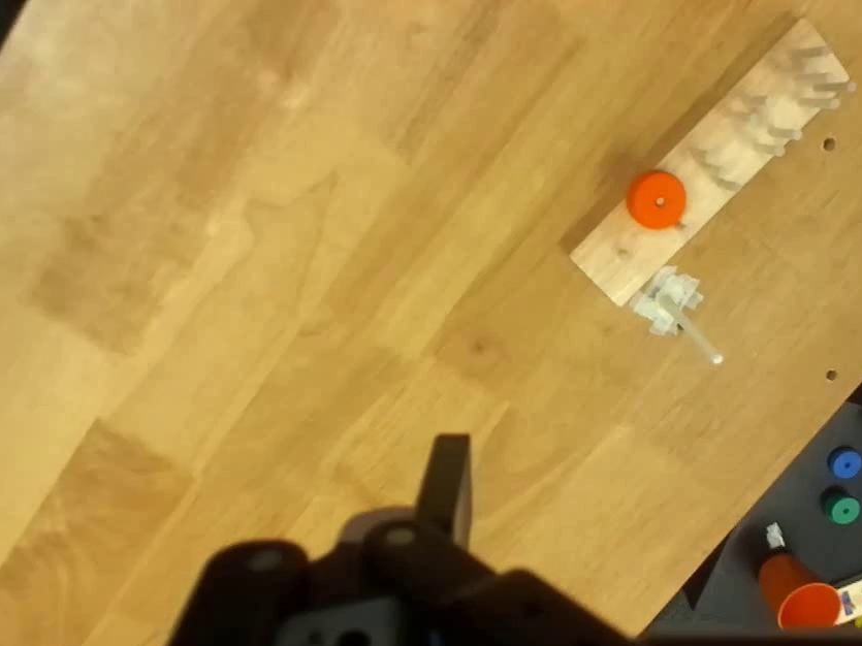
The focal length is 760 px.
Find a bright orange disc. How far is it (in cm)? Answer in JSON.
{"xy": [658, 197], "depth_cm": 49.3}
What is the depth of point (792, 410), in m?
0.596
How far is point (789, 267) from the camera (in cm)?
55.4
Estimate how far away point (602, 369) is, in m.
0.559
